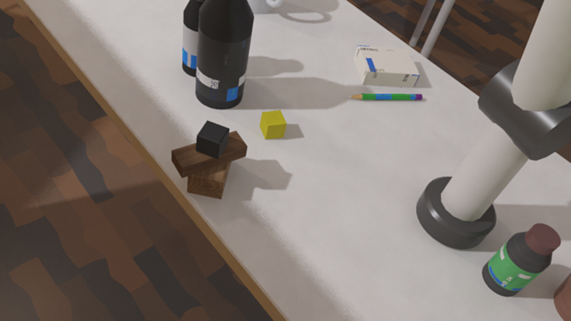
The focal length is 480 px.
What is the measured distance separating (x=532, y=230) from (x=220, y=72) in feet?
1.298

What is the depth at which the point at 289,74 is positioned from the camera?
731 millimetres

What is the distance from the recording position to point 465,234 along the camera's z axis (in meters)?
0.545

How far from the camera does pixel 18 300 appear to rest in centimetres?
104.0

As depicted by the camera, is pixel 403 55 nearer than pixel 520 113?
No

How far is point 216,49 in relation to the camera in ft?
1.912

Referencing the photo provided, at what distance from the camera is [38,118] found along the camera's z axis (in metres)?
1.385

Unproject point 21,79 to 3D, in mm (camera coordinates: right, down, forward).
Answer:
(-803, -245, 1472)

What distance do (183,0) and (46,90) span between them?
2.796 feet

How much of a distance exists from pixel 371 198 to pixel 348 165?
56 mm

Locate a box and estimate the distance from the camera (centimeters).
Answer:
(385, 66), 74.3 centimeters

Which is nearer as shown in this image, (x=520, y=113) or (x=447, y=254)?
(x=520, y=113)

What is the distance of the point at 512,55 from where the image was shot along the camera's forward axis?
6.842 feet

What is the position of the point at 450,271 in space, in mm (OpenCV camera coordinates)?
(187, 126, 547)

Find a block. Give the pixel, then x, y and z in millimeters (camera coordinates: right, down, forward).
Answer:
(273, 124), at (-16, -46, 617)

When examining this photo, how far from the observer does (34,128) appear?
1.356 m

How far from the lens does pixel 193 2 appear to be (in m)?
0.617

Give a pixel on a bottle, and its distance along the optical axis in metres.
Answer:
(520, 260), 0.494 metres

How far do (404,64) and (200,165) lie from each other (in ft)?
1.291

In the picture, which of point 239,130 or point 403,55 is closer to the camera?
point 239,130
